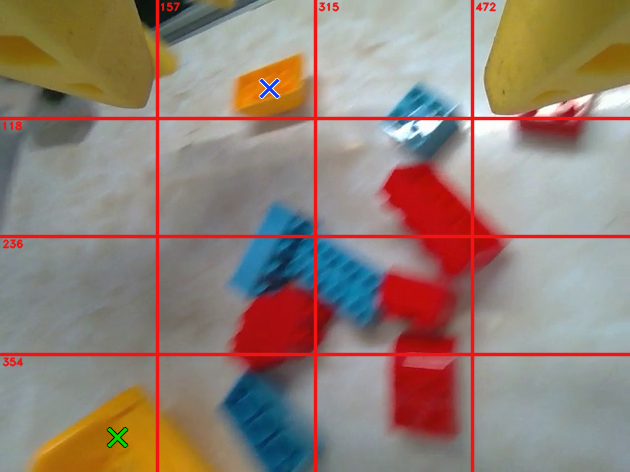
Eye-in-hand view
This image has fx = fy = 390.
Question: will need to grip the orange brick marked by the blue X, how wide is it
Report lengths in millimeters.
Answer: 38

